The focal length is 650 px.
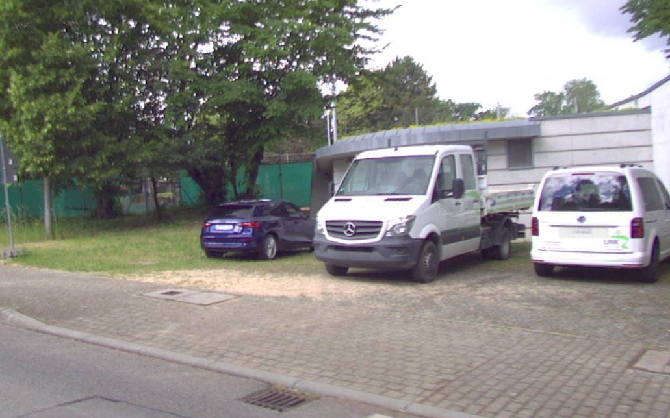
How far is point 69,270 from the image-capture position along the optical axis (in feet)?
40.7

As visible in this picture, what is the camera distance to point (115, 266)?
526 inches

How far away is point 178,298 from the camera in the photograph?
364 inches

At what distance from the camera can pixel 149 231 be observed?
20.7m

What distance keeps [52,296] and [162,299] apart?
5.98ft

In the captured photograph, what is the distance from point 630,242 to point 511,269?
2.50m

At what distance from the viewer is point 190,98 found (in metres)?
19.8

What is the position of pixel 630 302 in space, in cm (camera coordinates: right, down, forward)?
(377, 119, 930)

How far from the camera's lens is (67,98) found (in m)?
19.8

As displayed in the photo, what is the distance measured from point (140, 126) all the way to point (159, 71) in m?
2.99

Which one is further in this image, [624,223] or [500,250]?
[500,250]

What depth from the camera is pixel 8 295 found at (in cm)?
951

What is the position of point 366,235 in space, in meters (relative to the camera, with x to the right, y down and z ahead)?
(0.47, 0.42, 10.77)

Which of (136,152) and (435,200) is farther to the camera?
(136,152)

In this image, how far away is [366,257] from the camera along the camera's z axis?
10691 mm

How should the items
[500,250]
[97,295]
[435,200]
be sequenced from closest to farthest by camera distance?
[97,295]
[435,200]
[500,250]

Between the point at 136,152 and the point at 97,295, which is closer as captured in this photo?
the point at 97,295

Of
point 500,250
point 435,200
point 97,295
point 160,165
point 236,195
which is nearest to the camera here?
point 97,295

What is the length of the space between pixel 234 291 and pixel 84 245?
27.8ft

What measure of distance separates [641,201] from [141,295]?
25.1ft

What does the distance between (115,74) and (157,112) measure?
185 cm

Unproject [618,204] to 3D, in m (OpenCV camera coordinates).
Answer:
(4.19, -0.08, 10.71)

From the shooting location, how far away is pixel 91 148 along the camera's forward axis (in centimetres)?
1877
